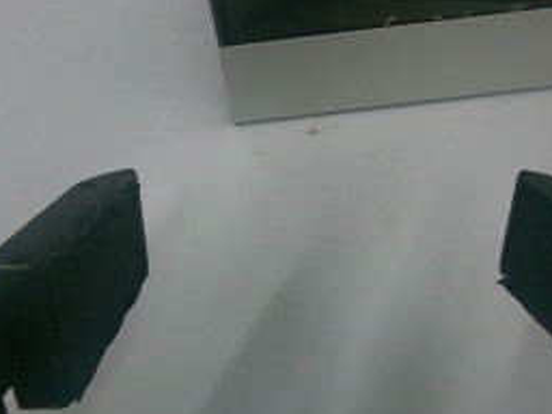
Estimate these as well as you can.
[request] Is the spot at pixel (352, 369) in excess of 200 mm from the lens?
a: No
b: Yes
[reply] a
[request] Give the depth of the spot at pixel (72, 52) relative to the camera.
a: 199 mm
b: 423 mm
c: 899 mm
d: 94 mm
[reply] a
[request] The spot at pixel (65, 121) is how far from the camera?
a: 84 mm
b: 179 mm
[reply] b
